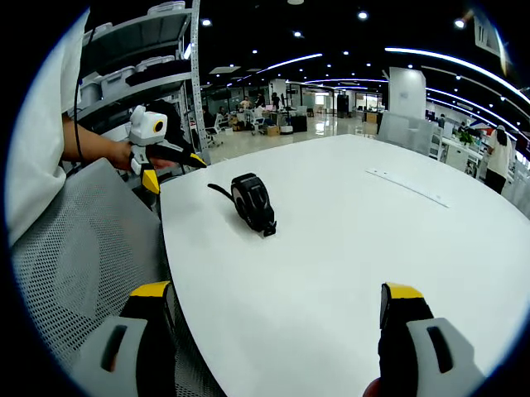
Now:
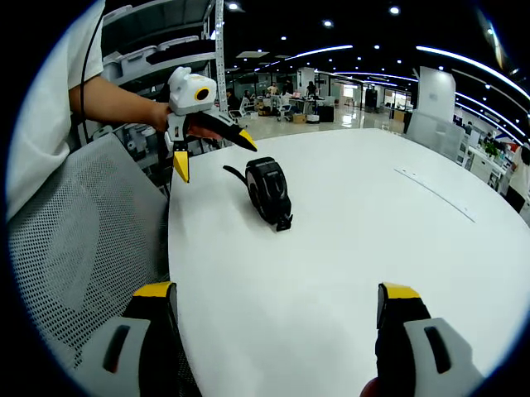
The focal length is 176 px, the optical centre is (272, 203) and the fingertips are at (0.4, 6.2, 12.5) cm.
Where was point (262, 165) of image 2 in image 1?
[246, 181]
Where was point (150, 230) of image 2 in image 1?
[148, 248]
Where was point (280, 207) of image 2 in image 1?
[264, 215]
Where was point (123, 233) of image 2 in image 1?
[123, 252]
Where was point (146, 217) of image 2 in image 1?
[142, 237]
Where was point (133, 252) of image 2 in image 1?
[137, 269]
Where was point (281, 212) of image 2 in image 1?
[266, 220]
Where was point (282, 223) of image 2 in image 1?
[268, 229]
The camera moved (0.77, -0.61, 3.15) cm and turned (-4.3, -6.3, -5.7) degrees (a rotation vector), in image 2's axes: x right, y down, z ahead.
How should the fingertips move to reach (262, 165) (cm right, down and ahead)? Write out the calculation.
Same point in image 1: (246, 181)
Lens distortion: small
Without the rotation = (246, 181) rotated by (4.3, 6.3, 5.7) degrees = (268, 166)
Disparity in x = 268 - 262 = 6 px, too small to triangulate
Depth by eye ≈ 24.8 cm
Right of the camera = (x - centre x) * depth / focal length = (262 - 272) * 24.8 / 176 = -1.4 cm
Down from the camera = (y - centre y) * depth / focal length = (165 - 203) * 24.8 / 176 = -5.4 cm
Offset = (right, down, depth) - fingertips = (-1.4, -5.4, 24.8) - (0.4, 6.2, 12.5) = (-1.8, -11.6, 12.3) cm
Between the fingers? no
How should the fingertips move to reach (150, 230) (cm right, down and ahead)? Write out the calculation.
Same point in image 1: (148, 248)
Lens distortion: too large to triangulate
Depth by eye ≈ 24.0 cm
Right of the camera ≈ -20.2 cm
Down from the camera ≈ 4.4 cm
Offset = (right, down, depth) - fingertips = (-20.2, 4.4, 24.0) - (0.4, 6.2, 12.5) = (-20.6, -1.8, 11.5) cm
Between the fingers? no
